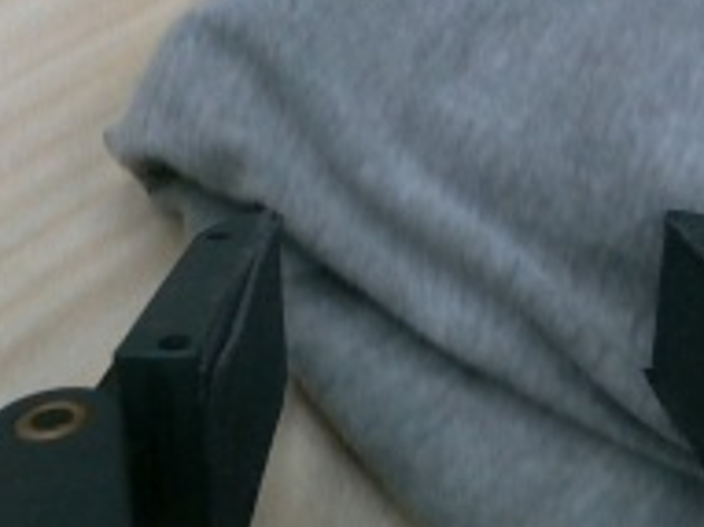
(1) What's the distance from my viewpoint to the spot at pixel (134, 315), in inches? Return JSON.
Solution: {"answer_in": 5.0}
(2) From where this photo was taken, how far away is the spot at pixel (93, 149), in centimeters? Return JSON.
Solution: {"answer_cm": 14.0}
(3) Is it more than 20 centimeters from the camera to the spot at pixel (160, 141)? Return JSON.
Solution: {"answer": false}
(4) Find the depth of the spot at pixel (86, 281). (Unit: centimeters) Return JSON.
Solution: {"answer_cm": 12.9}
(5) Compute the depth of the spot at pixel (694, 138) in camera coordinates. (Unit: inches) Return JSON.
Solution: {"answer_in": 4.1}
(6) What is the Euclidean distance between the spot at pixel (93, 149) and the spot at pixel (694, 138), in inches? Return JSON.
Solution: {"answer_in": 3.8}
